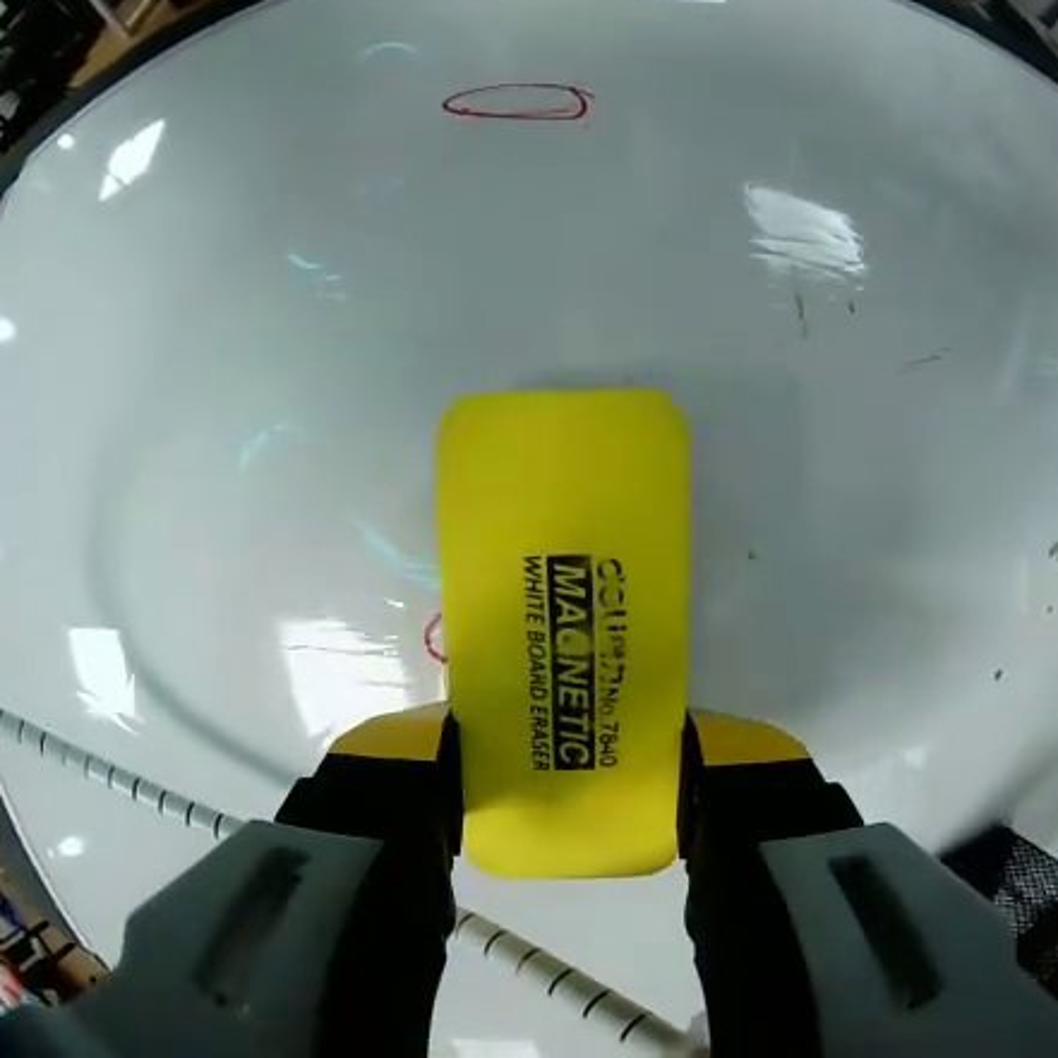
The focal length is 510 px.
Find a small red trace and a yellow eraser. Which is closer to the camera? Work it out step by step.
Small red trace: pixel (512, 99), depth ≈ 13.0 cm
Yellow eraser: pixel (564, 483), depth ≈ 9.0 cm
Compare the depths: 9.0 < 13.0
Closer to the camera: yellow eraser
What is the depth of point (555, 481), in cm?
9.0
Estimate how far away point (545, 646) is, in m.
0.088
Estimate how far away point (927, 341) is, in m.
0.127
